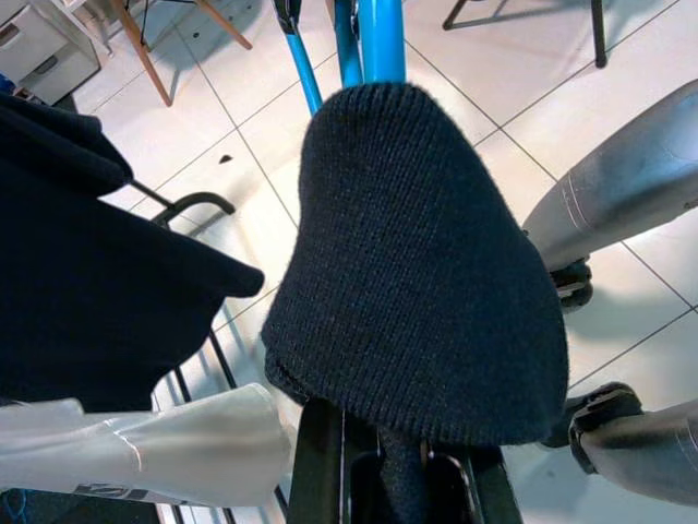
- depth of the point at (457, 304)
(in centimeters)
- 6.6 cm.
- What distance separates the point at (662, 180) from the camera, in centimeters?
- 33.3 cm.
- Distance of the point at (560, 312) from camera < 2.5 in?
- Nope.
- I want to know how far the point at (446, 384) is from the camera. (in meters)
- 0.066 m.
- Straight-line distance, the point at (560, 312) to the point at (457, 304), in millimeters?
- 42 mm.
